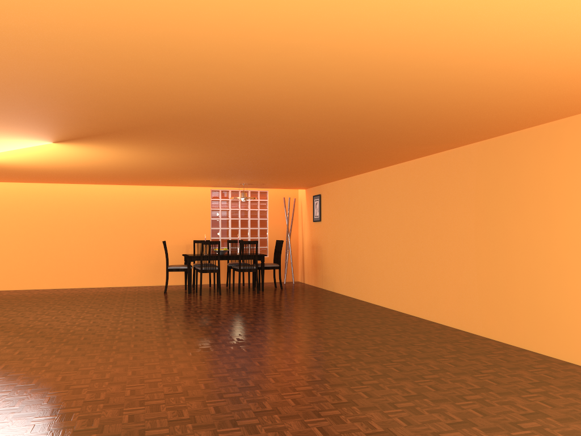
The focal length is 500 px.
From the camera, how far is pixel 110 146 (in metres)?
4.64

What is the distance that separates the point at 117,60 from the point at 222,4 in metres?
0.81

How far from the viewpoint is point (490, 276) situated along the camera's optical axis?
170 inches

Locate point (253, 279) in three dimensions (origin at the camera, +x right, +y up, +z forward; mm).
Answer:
(-593, -982, 8027)

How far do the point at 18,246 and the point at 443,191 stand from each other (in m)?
6.82

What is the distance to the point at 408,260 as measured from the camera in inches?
222

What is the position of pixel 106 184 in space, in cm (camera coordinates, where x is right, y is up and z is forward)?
(-297, 55, 815)

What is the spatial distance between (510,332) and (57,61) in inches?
147

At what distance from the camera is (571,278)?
350 cm

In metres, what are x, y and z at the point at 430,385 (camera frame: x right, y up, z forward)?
(0.83, -0.99, 2.98)

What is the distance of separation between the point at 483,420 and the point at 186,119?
2.63 metres

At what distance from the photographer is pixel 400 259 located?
5813 millimetres

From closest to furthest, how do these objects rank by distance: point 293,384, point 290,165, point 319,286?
point 293,384 → point 290,165 → point 319,286

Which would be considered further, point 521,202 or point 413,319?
point 413,319

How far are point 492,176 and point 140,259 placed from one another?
6307mm

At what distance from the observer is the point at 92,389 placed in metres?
2.93

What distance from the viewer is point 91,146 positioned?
4.64 metres

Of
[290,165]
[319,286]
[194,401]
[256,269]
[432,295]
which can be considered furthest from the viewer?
[319,286]

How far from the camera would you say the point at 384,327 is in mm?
4848

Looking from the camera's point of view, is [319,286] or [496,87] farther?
[319,286]

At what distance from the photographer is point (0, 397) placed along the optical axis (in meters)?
2.78

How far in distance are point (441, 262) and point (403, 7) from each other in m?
3.60
